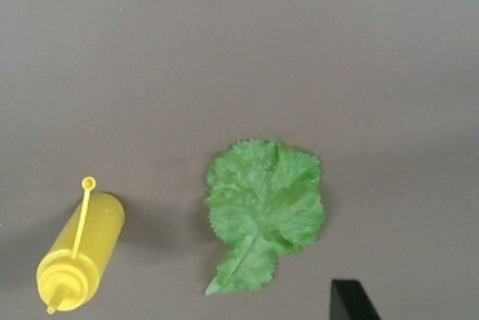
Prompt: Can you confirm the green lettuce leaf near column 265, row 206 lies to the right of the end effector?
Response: yes

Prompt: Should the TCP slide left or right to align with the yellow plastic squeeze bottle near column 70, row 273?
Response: Left.

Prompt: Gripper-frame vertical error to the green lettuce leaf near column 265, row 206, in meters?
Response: It's 0.104m down.

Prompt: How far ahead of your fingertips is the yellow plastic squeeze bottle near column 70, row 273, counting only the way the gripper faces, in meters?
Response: 0.247m forward.

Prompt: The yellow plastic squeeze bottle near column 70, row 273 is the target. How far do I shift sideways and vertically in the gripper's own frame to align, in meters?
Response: Move 0.085m left and 0.109m down.

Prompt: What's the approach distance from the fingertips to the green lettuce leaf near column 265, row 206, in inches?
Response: 15.0in more.

